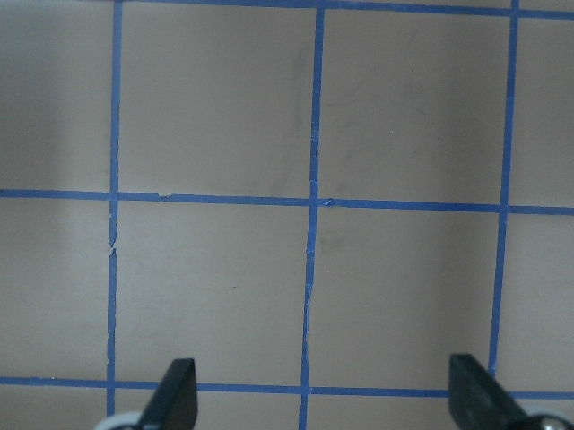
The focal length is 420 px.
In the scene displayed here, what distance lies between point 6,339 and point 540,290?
66.9 centimetres

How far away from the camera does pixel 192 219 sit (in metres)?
0.509

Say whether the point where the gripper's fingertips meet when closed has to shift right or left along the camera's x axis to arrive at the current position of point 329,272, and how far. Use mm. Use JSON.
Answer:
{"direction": "right", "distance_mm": 39}

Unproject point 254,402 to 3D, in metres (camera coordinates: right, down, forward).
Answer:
(-0.043, 0.235, 0.524)

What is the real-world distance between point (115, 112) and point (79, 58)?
76 mm

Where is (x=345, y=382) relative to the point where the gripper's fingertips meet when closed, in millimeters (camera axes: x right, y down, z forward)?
(60, 151, 364)

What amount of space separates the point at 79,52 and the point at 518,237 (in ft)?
1.904

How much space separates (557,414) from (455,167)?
1.134 ft

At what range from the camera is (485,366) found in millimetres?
526

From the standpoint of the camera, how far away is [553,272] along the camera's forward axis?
0.519 meters

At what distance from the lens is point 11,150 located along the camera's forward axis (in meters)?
0.501

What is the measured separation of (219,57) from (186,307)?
0.307 meters

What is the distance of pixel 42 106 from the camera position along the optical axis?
0.498m

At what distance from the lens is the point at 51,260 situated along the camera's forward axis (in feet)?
1.669

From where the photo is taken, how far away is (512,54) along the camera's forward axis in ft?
1.647

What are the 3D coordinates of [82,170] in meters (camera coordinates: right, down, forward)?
(-0.248, -0.056, 0.503)

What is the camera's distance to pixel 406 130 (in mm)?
506

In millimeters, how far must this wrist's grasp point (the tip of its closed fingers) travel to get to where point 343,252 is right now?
359

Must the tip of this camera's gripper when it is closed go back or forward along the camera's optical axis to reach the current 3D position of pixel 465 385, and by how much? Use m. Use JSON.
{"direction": "back", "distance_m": 0.029}

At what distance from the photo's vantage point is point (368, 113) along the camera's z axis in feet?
1.655

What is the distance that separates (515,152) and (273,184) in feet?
0.978

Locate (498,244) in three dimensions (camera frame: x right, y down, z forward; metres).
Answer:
(0.261, 0.034, 0.516)
